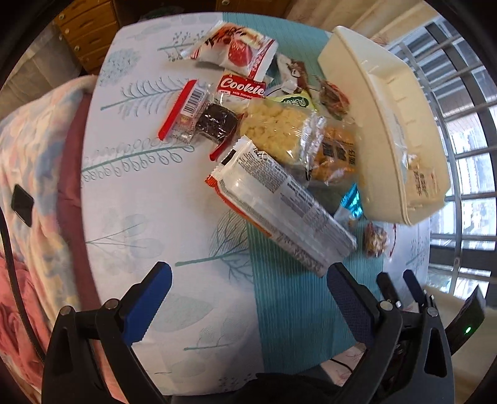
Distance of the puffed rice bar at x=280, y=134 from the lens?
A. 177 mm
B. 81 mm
A
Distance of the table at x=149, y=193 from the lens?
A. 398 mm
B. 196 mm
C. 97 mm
B
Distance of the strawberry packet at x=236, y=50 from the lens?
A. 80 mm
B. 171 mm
B
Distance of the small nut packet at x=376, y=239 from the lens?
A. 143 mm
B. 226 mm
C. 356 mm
B
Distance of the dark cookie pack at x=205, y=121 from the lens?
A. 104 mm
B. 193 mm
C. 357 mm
B
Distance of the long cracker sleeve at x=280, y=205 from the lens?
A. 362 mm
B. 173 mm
B
